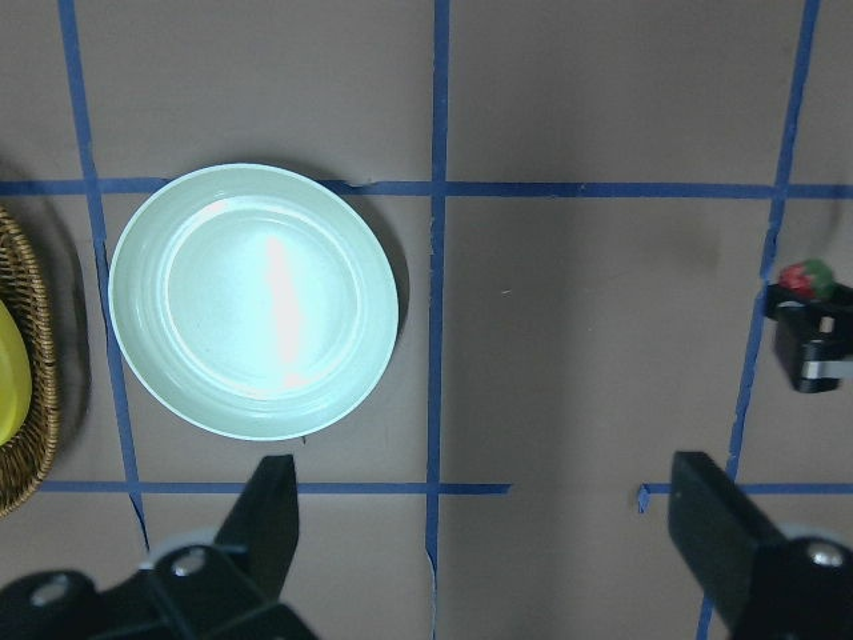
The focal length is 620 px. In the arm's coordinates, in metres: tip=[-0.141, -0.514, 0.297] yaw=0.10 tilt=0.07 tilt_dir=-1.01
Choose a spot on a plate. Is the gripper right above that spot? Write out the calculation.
Plate: at (253, 292)
Going straight down, the gripper lands at: (449, 261)
Offset right in the picture ≈ -0.141 m
Offset up in the picture ≈ -0.019 m
Picture right, in the arm's axes = (cos(yaw), sin(yaw)) = (cos(0.10), sin(0.10)) = (0.995, 0.100)
Picture up, in the arm's axes = (-sin(yaw), cos(yaw)) = (-0.100, 0.995)
Move = offset right × picture right + offset up × picture up = -0.141 × (0.995, 0.100) + (-0.019) × (-0.100, 0.995) = (-0.138, -0.033) m
Goal = tip + move = (-0.141, -0.514) + (-0.138, -0.033) = (-0.279, -0.547) m
Distance to move = √((-0.138)² + (-0.033)²) = 0.142 m
Lined up (within 0.02 m)? 0.142 ≥ 0.02, so no
